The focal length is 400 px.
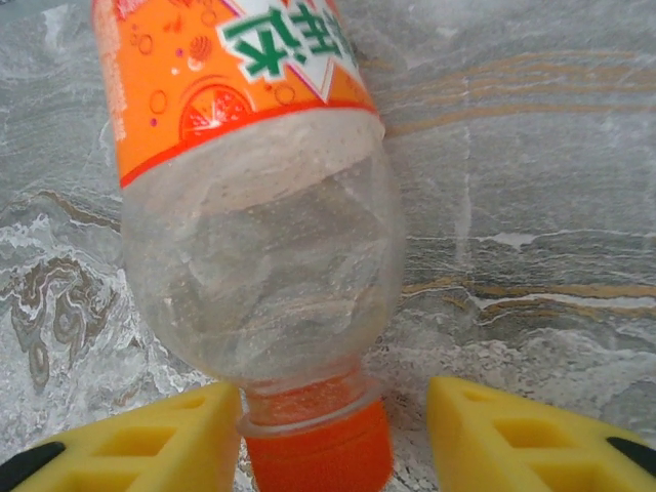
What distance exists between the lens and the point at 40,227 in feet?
0.521

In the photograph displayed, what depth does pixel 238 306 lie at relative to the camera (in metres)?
0.073

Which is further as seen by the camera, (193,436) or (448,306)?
(448,306)

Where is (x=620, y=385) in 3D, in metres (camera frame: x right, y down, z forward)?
(0.062, 0.030, 0.084)

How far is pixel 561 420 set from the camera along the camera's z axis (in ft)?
0.224

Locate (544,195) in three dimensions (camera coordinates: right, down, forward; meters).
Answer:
(0.051, -0.012, 0.095)

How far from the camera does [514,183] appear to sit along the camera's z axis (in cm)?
9.7

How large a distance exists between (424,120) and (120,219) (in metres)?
0.110

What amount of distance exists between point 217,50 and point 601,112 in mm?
86

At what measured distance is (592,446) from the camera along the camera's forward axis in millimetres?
60

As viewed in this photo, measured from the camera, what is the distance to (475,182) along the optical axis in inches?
3.96

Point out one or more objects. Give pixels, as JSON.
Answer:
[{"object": "clear plastic bottle", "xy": [256, 256]}]

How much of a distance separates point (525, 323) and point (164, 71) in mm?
91

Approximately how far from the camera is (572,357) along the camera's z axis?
0.287 feet

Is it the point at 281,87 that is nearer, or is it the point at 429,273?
the point at 281,87

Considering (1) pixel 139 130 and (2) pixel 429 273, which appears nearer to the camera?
(1) pixel 139 130

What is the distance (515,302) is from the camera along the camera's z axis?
0.093m

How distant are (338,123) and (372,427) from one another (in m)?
0.058
